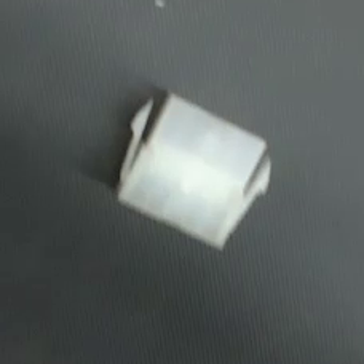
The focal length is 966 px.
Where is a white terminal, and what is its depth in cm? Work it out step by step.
Location: (190, 170)
Edge pixels: (130, 139), (252, 201)
Apparent size = √((252 - 130)² + (201 - 139)²) = 137 px
Actual size ≈ 3.0 cm
Depth = focal length · actual size / apparent size = 966 · 3.0 / 137 = 21.2 cm
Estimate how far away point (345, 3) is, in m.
0.215
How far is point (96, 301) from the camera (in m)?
0.223
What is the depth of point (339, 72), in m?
0.217
